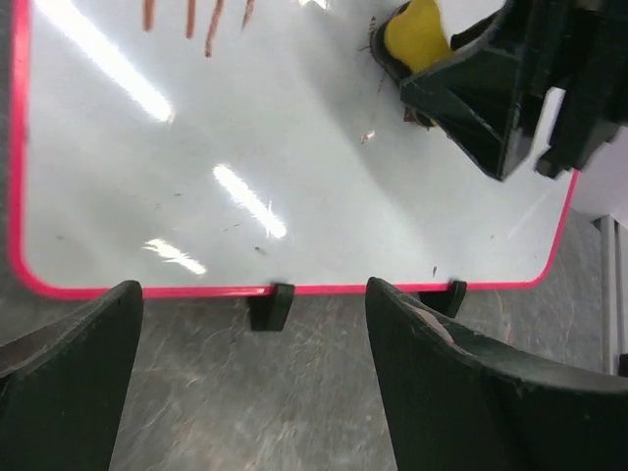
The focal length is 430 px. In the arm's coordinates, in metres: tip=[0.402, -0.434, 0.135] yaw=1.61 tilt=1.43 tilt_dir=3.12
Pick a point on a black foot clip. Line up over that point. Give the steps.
Black foot clip: pixel (270, 306)
Where the gripper would land: (178, 366)
Gap right in the image ~ 0.048 m
Gap up in the image ~ 0.034 m
Image right, in the arm's axes = (cos(yaw), sin(yaw)) = (cos(1.61), sin(1.61)) = (-0.039, 0.999)
Image up, in the arm's axes = (-sin(yaw), cos(yaw)) = (-0.999, -0.039)
Move = gap right * image right + gap up * image up = 0.048 * (-0.039, 0.999) + 0.034 * (-0.999, -0.039) = (-0.036, 0.047) m
New position = tip + move = (0.402, -0.434) + (-0.036, 0.047) = (0.366, -0.387) m
Length of the move = sqrt((-0.036)**2 + 0.047**2) = 0.059 m
Already lined up (within 0.02 m)? 0.059 >= 0.02, so no
